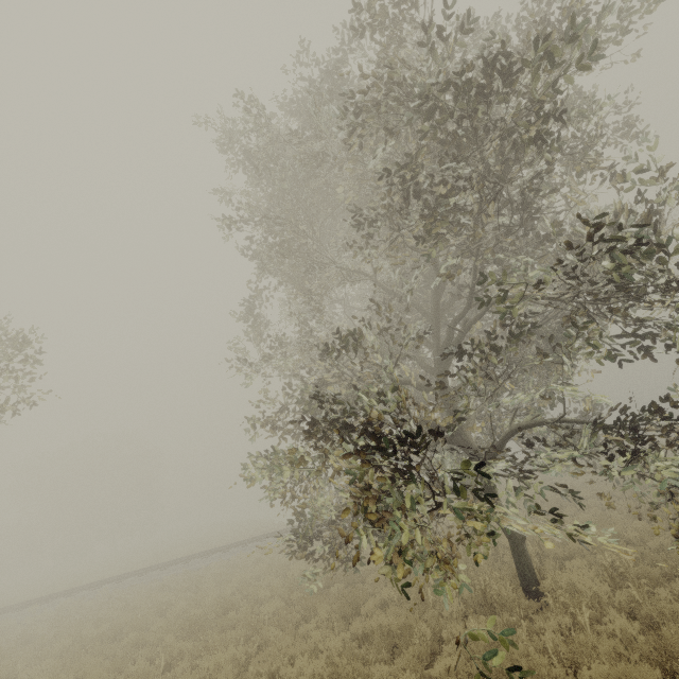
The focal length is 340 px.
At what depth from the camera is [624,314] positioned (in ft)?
18.6

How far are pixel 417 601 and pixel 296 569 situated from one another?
24.4ft

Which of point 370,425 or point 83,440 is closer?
point 370,425

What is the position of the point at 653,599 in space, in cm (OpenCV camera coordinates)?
(587, 488, 636)

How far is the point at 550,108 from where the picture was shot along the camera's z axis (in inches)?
218

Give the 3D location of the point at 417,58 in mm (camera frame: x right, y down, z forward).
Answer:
(1228, -4420, 5348)

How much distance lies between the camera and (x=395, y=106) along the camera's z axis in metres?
6.00

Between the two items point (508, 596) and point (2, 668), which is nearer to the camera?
point (508, 596)

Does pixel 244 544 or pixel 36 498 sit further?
pixel 36 498

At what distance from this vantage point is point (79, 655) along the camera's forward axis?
9648mm

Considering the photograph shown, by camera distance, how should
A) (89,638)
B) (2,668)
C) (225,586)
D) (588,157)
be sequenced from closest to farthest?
(588,157), (2,668), (89,638), (225,586)

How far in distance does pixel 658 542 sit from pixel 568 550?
2052mm

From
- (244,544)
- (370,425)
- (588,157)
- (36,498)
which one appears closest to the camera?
(370,425)

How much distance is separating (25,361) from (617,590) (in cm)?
1461

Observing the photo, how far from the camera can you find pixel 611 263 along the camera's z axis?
4211 millimetres

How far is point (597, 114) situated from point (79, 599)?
2879 centimetres

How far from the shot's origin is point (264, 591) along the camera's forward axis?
11742mm

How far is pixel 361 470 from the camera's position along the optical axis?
461 cm

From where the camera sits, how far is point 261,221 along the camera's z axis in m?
10.1

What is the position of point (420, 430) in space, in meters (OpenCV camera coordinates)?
(0.86, 0.96, 3.59)
